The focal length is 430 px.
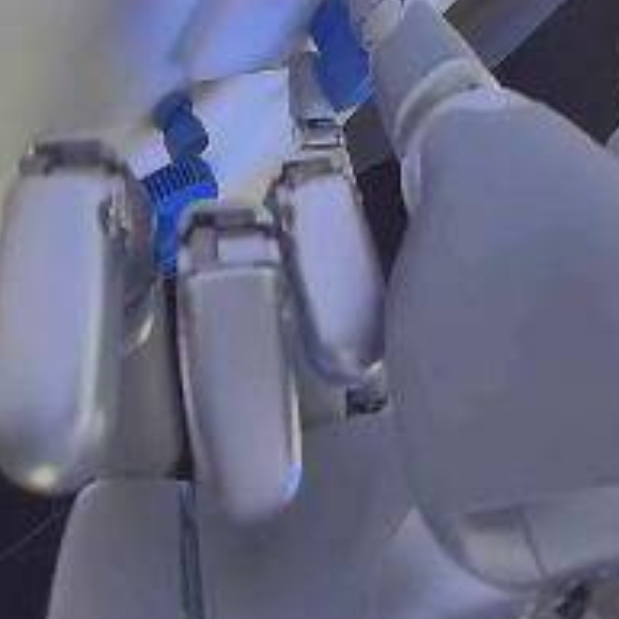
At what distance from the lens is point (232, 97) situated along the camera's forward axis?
0.522 ft

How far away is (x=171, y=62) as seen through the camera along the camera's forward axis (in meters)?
0.116

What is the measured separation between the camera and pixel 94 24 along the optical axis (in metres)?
0.085

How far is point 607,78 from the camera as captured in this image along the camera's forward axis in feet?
1.580

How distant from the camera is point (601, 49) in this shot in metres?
0.468

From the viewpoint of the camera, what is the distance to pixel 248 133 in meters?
0.200

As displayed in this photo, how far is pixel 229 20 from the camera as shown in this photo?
4.13 inches

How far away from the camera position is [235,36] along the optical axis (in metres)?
0.112
